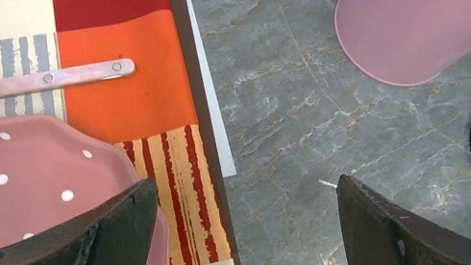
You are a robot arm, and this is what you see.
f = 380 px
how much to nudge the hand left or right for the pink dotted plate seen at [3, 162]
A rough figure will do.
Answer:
15 centimeters left
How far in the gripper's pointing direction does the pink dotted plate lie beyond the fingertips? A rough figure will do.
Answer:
~6 centimeters
